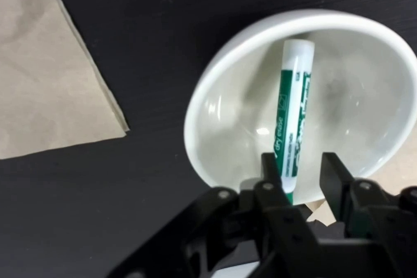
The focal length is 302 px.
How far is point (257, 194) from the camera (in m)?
0.12
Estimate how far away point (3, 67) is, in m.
0.18
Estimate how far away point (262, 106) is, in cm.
21.0
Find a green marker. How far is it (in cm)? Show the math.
Location: (293, 125)
Endpoints: (276, 119), (304, 122)
Size in the image = sqrt((304 - 276)^2 + (122 - 119)^2) = 28 px
Physical size: about 1.6 cm
Distance = focal length * physical size / size in the image = 302 * 1.6 / 28 = 17.3 cm
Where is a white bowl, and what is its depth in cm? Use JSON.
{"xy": [327, 19], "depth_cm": 11.6}
